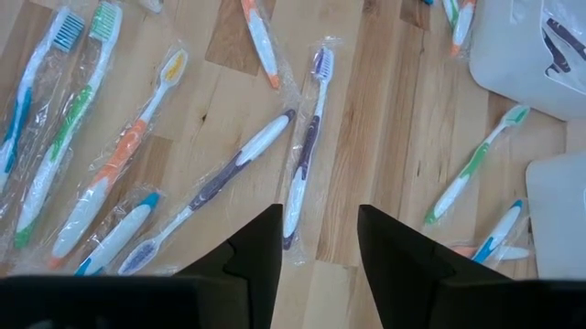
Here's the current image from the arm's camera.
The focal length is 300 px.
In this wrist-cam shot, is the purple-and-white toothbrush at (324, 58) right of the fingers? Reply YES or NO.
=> YES.
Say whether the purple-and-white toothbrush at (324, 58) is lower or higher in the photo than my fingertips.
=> Higher.
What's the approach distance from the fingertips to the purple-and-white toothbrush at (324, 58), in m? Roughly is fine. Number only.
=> 0.20
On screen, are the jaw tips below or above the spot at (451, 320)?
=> Above.
